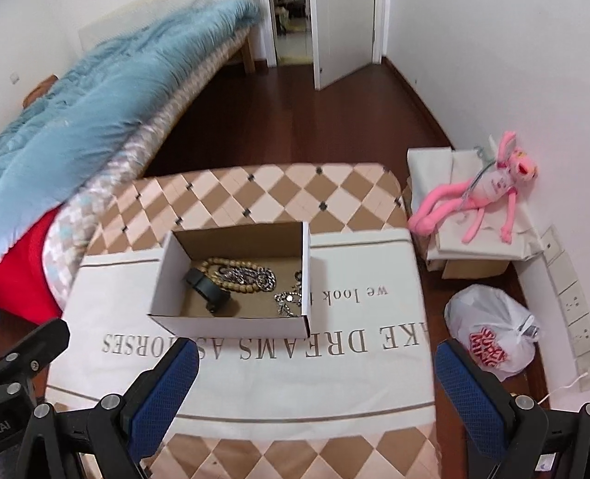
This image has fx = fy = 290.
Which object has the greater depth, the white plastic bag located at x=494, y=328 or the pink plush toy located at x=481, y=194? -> The pink plush toy.
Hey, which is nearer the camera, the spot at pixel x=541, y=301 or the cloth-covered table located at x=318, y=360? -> The cloth-covered table located at x=318, y=360.
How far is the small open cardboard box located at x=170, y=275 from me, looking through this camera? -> ~34.0 centimeters.
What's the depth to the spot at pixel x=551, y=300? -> ~52.4 centimeters.
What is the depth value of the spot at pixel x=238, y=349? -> ~32.2 centimeters.
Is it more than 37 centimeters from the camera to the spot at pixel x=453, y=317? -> Yes.
